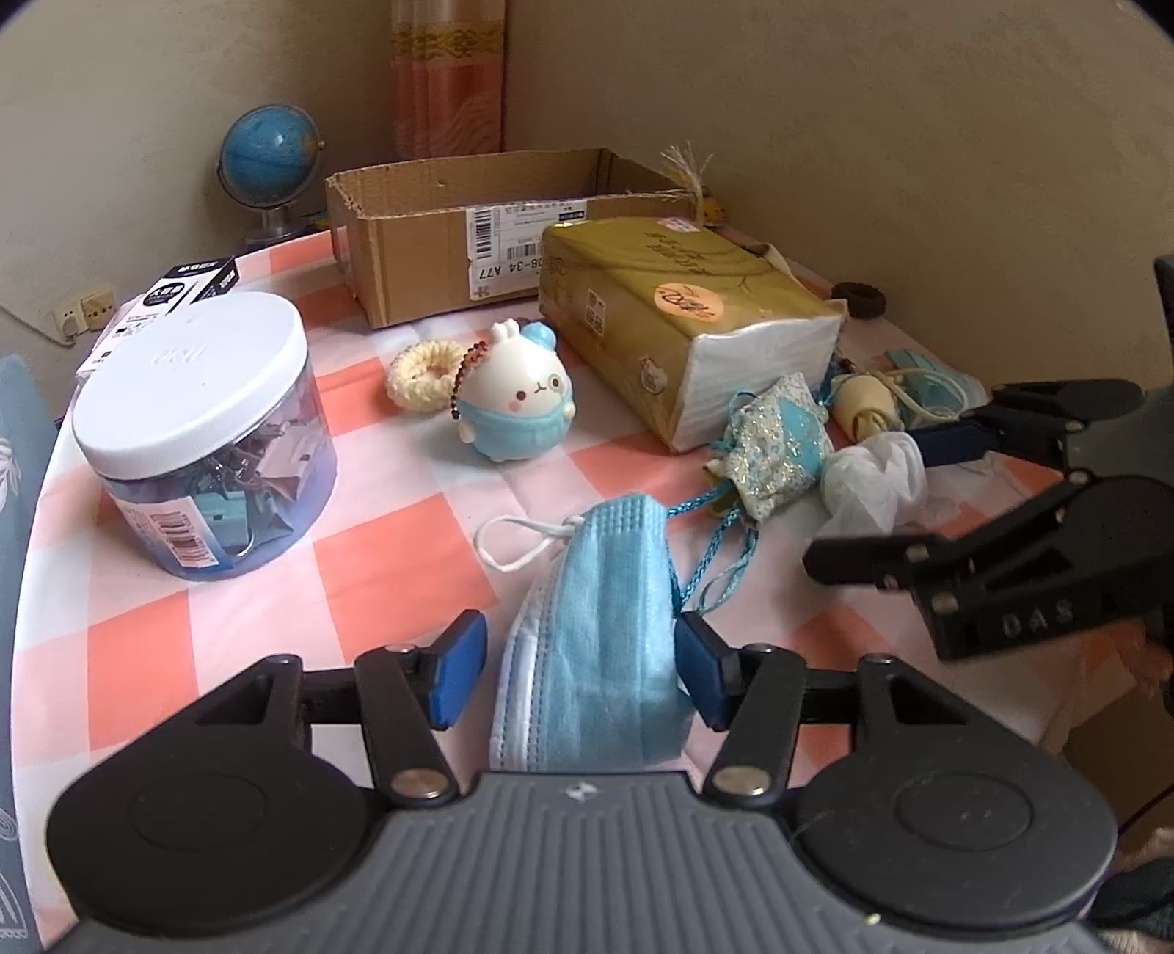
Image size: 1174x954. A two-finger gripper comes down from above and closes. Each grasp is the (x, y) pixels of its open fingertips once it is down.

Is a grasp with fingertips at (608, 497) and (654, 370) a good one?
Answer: No

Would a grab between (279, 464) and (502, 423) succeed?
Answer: No

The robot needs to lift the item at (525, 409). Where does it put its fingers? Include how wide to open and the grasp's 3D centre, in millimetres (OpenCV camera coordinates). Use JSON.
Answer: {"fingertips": [[408, 434], [608, 383]], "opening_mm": 86, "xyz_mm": [-27, -35, 214]}

